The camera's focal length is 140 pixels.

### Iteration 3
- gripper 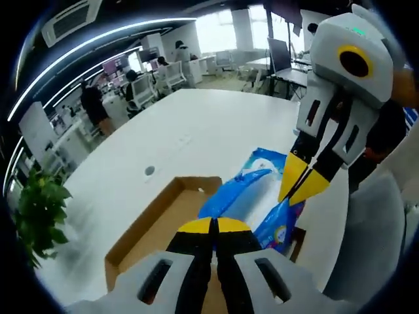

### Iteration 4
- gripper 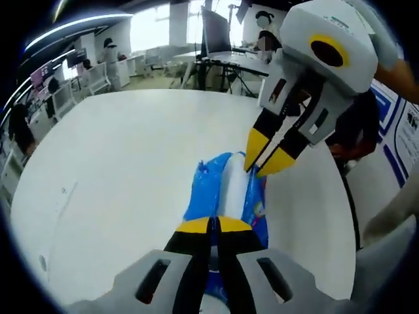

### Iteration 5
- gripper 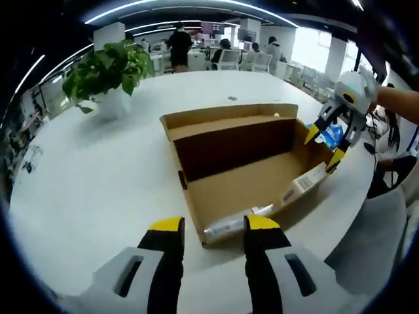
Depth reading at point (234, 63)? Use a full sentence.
Point (234, 63) sits 2362mm from the camera.
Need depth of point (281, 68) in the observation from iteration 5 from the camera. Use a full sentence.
From where the picture was taken, point (281, 68) in the observation from iteration 5 is about 3216mm away.
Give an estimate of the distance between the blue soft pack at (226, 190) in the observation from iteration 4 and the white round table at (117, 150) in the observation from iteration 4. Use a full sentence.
As the crow flies, the blue soft pack at (226, 190) in the observation from iteration 4 to the white round table at (117, 150) in the observation from iteration 4 is 242mm.
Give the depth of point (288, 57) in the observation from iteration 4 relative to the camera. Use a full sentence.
The camera is separated from point (288, 57) in the observation from iteration 4 by 85mm.
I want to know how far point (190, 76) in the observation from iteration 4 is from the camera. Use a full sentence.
The distance from the camera to point (190, 76) in the observation from iteration 4 comes out to 1911mm.
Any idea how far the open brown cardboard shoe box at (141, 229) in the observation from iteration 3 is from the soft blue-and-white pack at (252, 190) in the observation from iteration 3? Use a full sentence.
From the open brown cardboard shoe box at (141, 229) in the observation from iteration 3 to the soft blue-and-white pack at (252, 190) in the observation from iteration 3 it is 285mm.
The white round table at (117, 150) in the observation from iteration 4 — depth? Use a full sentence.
The distance from the camera to the white round table at (117, 150) in the observation from iteration 4 is 240mm.
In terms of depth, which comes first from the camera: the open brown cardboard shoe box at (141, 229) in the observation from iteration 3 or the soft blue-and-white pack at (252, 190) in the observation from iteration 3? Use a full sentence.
Of the open brown cardboard shoe box at (141, 229) in the observation from iteration 3 and the soft blue-and-white pack at (252, 190) in the observation from iteration 3, the lower depth value goes to the soft blue-and-white pack.
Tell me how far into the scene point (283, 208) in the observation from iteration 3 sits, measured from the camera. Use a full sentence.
Looking through the camera, point (283, 208) in the observation from iteration 3 is about 106mm away.
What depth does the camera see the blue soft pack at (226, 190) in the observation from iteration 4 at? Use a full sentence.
Seen from the camera, the blue soft pack at (226, 190) in the observation from iteration 4 lies at a depth of 137mm.
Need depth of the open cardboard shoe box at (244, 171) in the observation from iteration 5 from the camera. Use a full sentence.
The depth at the open cardboard shoe box at (244, 171) in the observation from iteration 5 is 279mm.
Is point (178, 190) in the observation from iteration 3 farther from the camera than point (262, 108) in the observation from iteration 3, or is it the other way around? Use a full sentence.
Between point (262, 108) in the observation from iteration 3 and point (178, 190) in the observation from iteration 3, the one that lies farther from the camera is point (262, 108) in the observation from iteration 3.
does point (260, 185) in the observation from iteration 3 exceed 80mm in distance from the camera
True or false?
True.
